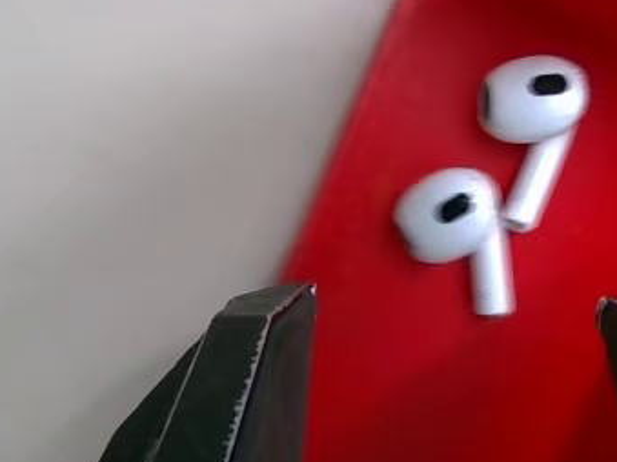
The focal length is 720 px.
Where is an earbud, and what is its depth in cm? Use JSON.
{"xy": [448, 220], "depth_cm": 12.2}
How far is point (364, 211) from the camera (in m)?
0.129
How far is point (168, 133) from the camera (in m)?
0.119
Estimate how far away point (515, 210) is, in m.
0.132
